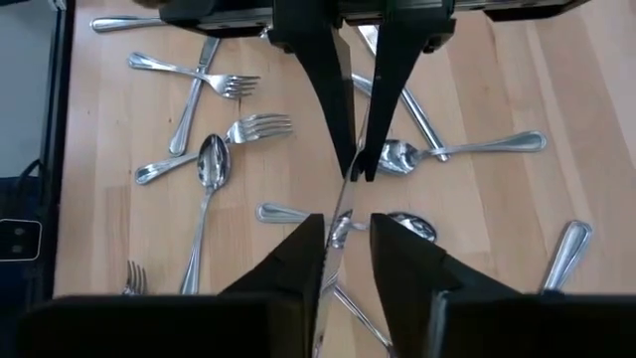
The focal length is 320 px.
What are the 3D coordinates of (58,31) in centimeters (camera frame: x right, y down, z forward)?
(-35.3, -19.8, 43.8)

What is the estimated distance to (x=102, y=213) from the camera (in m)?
0.37

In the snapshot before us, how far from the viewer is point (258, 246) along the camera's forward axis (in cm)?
33.7

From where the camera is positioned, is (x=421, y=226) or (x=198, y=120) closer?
(x=421, y=226)

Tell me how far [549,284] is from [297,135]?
0.917 feet

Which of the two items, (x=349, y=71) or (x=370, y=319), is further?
(x=370, y=319)

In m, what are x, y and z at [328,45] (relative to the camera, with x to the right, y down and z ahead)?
(0.005, -0.056, 0.139)

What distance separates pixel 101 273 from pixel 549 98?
1.678ft

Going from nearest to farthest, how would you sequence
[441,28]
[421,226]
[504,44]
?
1. [441,28]
2. [421,226]
3. [504,44]

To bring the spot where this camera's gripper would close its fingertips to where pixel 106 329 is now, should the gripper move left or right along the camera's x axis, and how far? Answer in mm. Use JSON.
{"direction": "left", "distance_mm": 33}

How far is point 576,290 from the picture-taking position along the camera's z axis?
0.945ft

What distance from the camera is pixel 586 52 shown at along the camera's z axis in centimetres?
33.3

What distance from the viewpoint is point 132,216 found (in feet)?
1.20

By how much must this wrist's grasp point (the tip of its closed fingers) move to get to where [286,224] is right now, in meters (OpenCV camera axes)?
(-0.042, 0.031, 0.228)

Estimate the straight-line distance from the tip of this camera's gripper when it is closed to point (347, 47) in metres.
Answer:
0.10

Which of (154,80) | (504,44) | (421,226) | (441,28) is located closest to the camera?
(441,28)

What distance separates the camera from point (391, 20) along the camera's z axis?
12.6 cm

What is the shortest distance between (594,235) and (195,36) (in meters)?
0.48

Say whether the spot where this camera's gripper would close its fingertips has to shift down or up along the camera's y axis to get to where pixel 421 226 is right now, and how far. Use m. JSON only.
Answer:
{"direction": "down", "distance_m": 0.027}

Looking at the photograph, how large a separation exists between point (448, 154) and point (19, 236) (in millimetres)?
458

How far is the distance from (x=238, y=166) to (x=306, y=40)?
24.0cm

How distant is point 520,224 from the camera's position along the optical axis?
307mm

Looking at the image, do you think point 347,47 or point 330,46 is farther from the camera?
point 347,47

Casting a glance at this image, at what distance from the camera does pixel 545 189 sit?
31.0cm

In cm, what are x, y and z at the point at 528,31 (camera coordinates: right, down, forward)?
(22.9, -15.8, 34.8)

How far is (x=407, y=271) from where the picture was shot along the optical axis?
7.5 cm

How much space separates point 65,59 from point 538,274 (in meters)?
0.61
